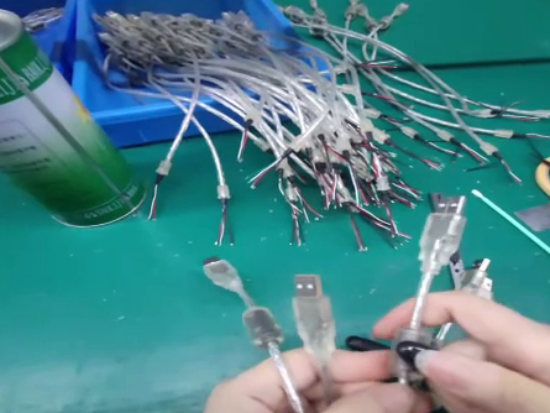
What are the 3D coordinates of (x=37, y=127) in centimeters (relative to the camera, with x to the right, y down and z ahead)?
(-13.8, -6.1, 23.6)

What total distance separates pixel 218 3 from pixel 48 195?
19.09 inches

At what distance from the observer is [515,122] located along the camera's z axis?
394 mm

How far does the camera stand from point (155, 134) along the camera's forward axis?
0.39 meters

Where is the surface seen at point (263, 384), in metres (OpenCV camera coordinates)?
(-0.004, 0.100, 0.163)

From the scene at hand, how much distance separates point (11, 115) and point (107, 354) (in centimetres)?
20.3

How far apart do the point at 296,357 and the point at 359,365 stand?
0.03 meters

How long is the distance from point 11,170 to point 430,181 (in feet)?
1.06

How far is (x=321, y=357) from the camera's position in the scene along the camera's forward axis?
166mm

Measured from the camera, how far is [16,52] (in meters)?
0.21

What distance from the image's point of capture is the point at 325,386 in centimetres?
16.5

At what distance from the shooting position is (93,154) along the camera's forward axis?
0.933 feet

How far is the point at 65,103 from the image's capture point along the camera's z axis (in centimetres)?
25.2

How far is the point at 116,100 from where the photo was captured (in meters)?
0.45

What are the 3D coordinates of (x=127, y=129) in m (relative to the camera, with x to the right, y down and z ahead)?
(-0.139, -0.096, 0.382)

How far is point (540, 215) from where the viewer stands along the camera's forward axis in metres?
0.32
